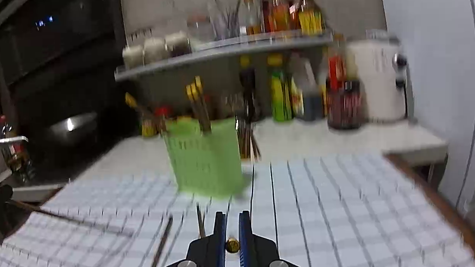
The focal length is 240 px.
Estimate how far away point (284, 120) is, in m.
0.849
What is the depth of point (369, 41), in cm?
60.0
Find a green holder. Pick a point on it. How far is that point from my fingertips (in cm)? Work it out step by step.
Where the fingertips would meet: at (232, 226), depth ~ 12.9 cm
Green holder: at (205, 160), depth ~ 43.3 cm
Forward = object depth - fingertip depth = 43.3 - 12.9 = 30.4 cm
Right of the fingertips ~ -4.8 cm
Down from the fingertips ~ -3.6 cm
Distance = sqrt(forward**2 + right**2 + down**2) = sqrt(30.4**2 + (-4.8)**2 + (-3.6)**2) = 31.0 cm
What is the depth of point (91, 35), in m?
0.795
